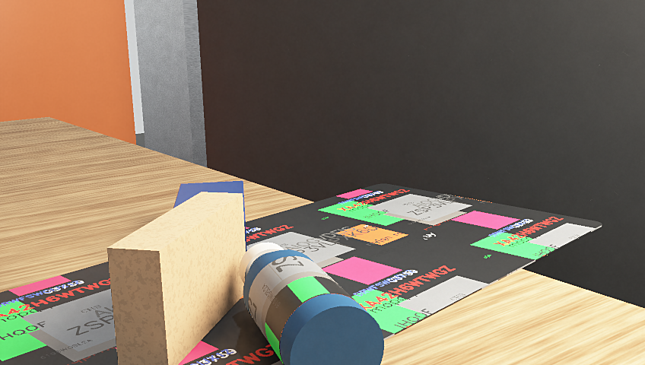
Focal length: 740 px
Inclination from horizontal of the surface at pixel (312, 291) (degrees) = 10 degrees
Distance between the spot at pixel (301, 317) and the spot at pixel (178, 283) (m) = 0.074 meters
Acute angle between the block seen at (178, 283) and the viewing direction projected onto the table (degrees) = 15 degrees
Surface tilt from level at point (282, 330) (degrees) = 68 degrees
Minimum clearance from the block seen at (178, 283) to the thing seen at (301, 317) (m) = 0.005 meters
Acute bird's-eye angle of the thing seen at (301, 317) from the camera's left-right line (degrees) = 70 degrees
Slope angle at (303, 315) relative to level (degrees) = 37 degrees
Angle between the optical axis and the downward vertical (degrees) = 77 degrees
